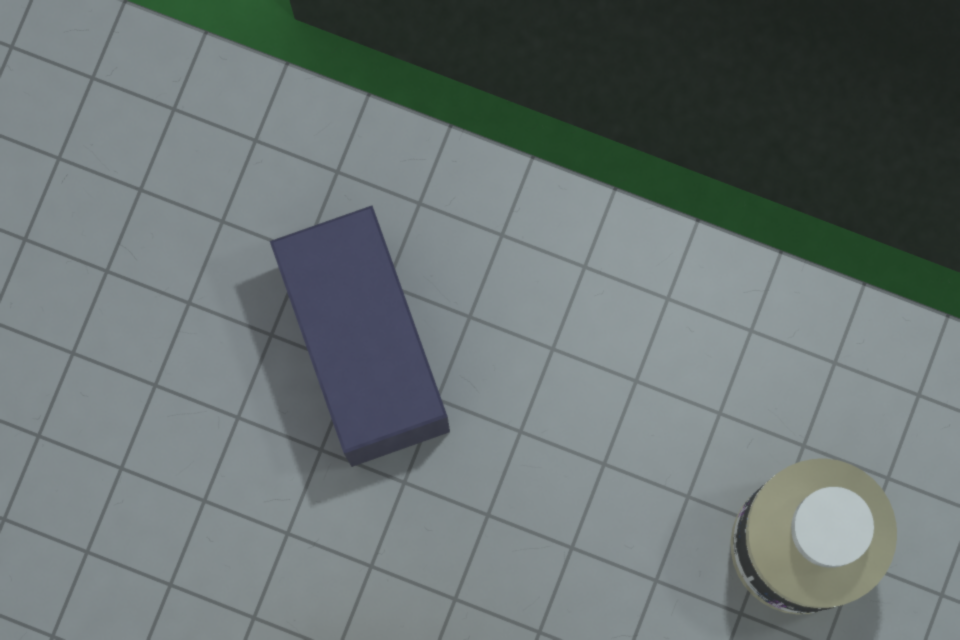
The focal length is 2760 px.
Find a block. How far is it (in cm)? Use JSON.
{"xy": [360, 336], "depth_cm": 111.4}
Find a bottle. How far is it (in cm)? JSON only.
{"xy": [814, 537], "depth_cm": 104.6}
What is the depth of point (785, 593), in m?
1.078
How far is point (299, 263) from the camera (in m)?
1.118
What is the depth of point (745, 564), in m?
1.118
